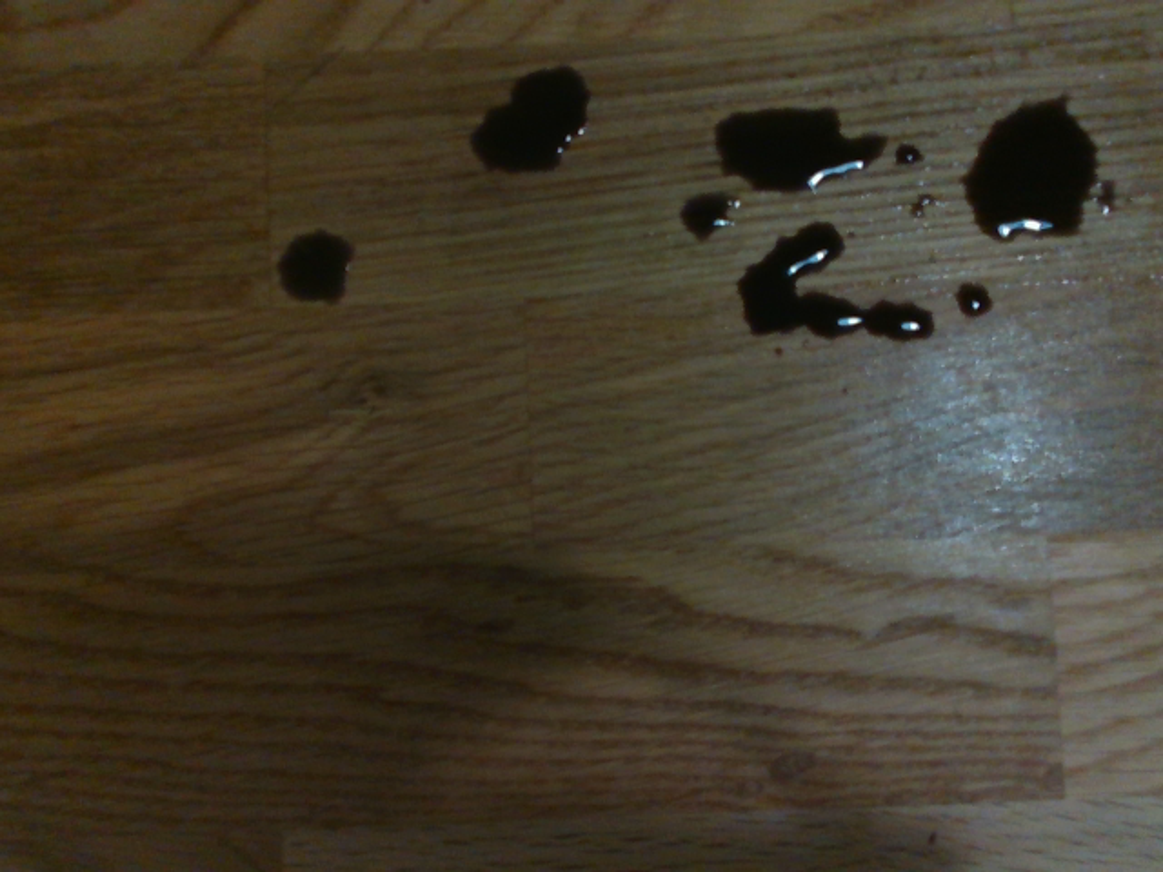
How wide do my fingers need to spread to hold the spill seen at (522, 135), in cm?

around 1.6 centimeters

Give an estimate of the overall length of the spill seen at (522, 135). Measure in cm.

around 2.7 centimeters

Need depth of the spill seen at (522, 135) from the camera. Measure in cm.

around 23.2 centimeters

